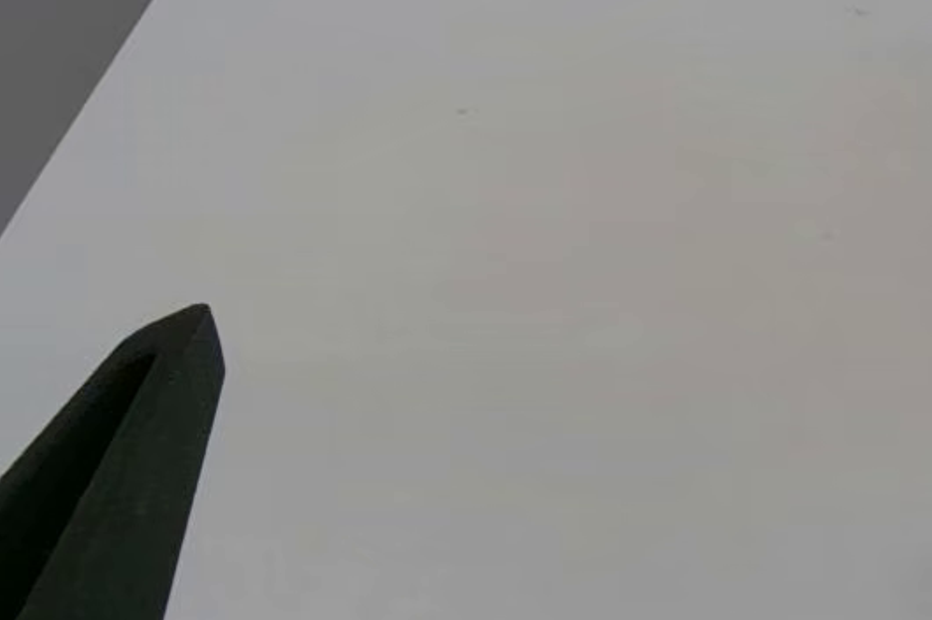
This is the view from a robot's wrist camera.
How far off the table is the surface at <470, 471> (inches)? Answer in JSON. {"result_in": 0.0}
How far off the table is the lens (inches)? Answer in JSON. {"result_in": 10.7}
